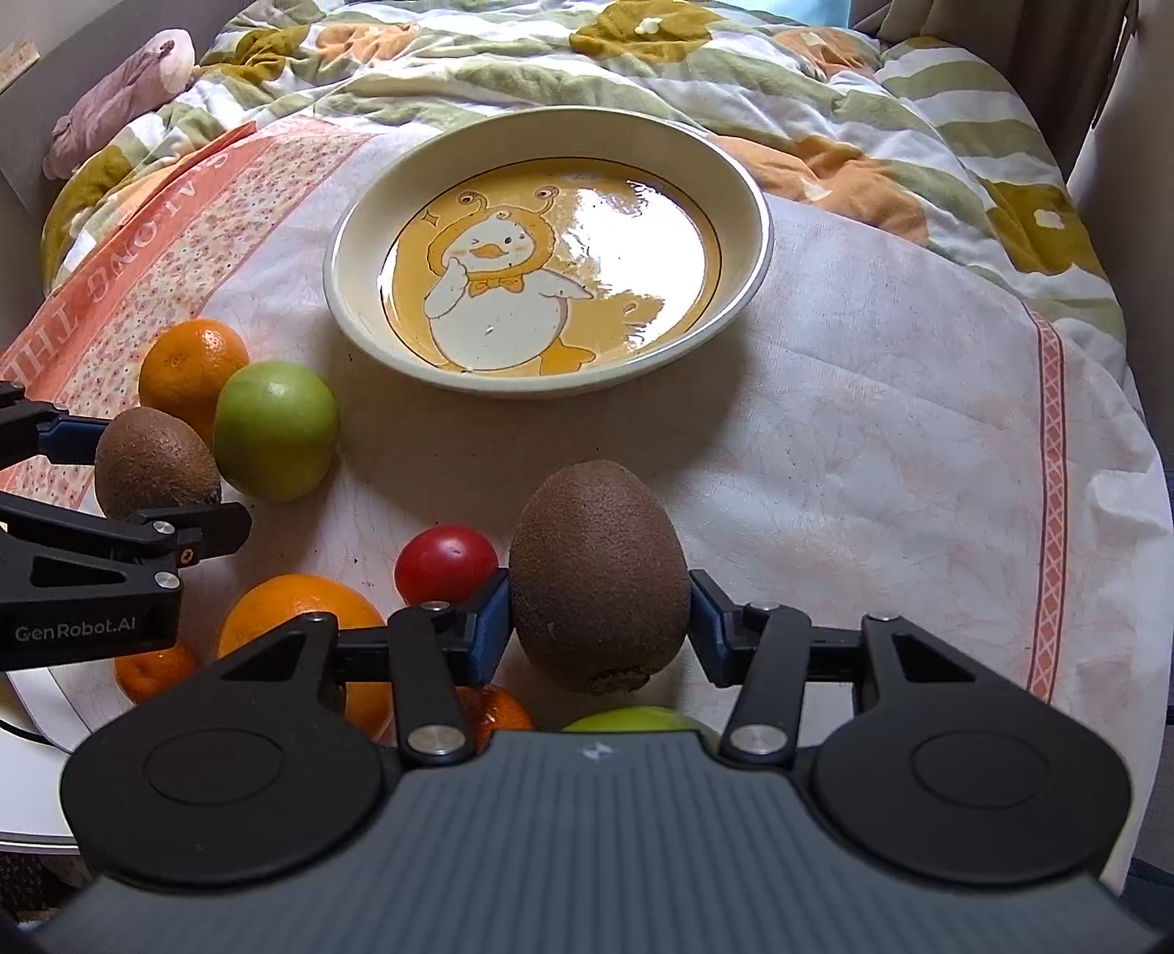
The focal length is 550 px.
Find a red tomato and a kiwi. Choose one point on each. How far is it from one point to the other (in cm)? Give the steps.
Red tomato: pixel (446, 564), depth ≈ 16.2 cm
Kiwi: pixel (596, 561), depth ≈ 12.0 cm
Offset across the image ≈ 4.7 cm
Depth offset = 16.2 - 12.0 = 4.2 cm
Total distance = √(offset across the image² + depth offset²) = √(4.7² + 4.2²) = 6.3 cm
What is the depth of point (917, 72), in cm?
68.0
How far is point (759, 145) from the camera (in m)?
0.584
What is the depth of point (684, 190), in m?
0.261
